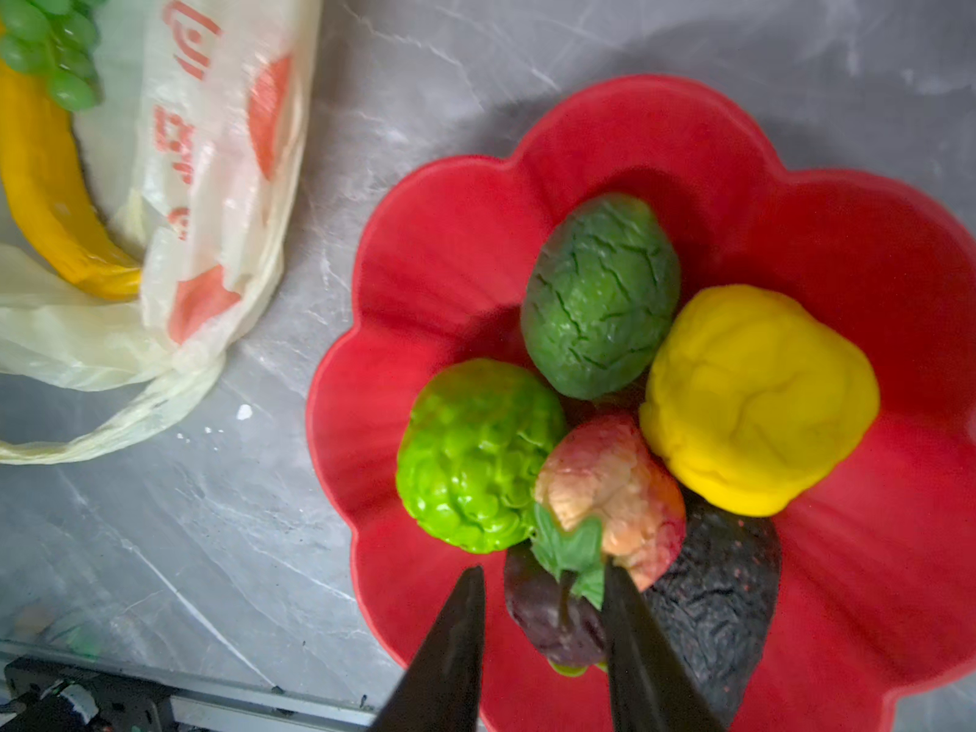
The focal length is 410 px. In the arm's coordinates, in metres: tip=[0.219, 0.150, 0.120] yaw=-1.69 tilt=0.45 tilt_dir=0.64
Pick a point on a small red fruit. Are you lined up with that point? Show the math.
Small red fruit: at (615, 488)
Going straight down, the gripper lands at: (566, 518)
Gap right in the image ≈ 0.013 m
Gap up in the image ≈ 0.009 m
Image right, in the arm's axes = (cos(yaw), sin(yaw)) = (cos(-1.69), sin(-1.69)) = (-0.119, -0.993)
Image up, in the arm's axes = (-sin(yaw), cos(yaw)) = (0.993, -0.119)
Move = gap right × image right + gap up × image up = 0.013 × (-0.119, -0.993) + 0.009 × (0.993, -0.119) = (0.007, -0.014) m
New position = tip + move = (0.219, 0.150) + (0.007, -0.014) = (0.226, 0.136) m
Length of the move = √(0.007² + (-0.014)²) = 0.016 m
Lined up (within 0.02 m)? 0.016 < 0.02, so yes
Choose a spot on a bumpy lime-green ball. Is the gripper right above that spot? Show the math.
Bumpy lime-green ball: at (477, 455)
Going straight down, the gripper lands at: (566, 518)
Gap right in the image ≈ -0.034 m
Gap up in the image ≈ 0.010 m
Image right, in the arm's axes = (cos(yaw), sin(yaw)) = (cos(-1.69), sin(-1.69)) = (-0.119, -0.993)
Image up, in the arm's axes = (-sin(yaw), cos(yaw)) = (0.993, -0.119)
Move = gap right × image right + gap up × image up = -0.034 × (-0.119, -0.993) + 0.010 × (0.993, -0.119) = (0.014, 0.033) m
New position = tip + move = (0.219, 0.150) + (0.014, 0.033) = (0.233, 0.183) m
Length of the move = √(0.014² + 0.033²) = 0.036 m
Lined up (within 0.02 m)? 0.036 ≥ 0.02, so no
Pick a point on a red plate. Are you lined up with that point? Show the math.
Red plate: at (453, 254)
Going straight down, the gripper lands at: (566, 518)
Gap right in the image ≈ -0.062 m
Gap up in the image ≈ 0.077 m
Image right, in the arm's axes = (cos(yaw), sin(yaw)) = (cos(-1.69), sin(-1.69)) = (-0.119, -0.993)
Image up, in the arm's axes = (-sin(yaw), cos(yaw)) = (0.993, -0.119)
Move = gap right × image right + gap up × image up = -0.062 × (-0.119, -0.993) + 0.077 × (0.993, -0.119) = (0.084, 0.052) m
New position = tip + move = (0.219, 0.150) + (0.084, 0.052) = (0.303, 0.202) m
Length of the move = √(0.084² + 0.052²) = 0.099 m
Lined up (within 0.02 m)? 0.099 ≥ 0.02, so no
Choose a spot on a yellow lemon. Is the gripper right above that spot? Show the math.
Yellow lemon: at (759, 398)
Going straight down, the gripper lands at: (566, 518)
Gap right in the image ≈ 0.051 m
Gap up in the image ≈ 0.035 m
Image right, in the arm's axes = (cos(yaw), sin(yaw)) = (cos(-1.69), sin(-1.69)) = (-0.119, -0.993)
Image up, in the arm's axes = (-sin(yaw), cos(yaw)) = (0.993, -0.119)
Move = gap right × image right + gap up × image up = 0.051 × (-0.119, -0.993) + 0.035 × (0.993, -0.119) = (0.029, -0.055) m
New position = tip + move = (0.219, 0.150) + (0.029, -0.055) = (0.248, 0.095) m
Length of the move = √(0.029² + (-0.055)²) = 0.062 m
Lined up (within 0.02 m)? 0.062 ≥ 0.02, so no
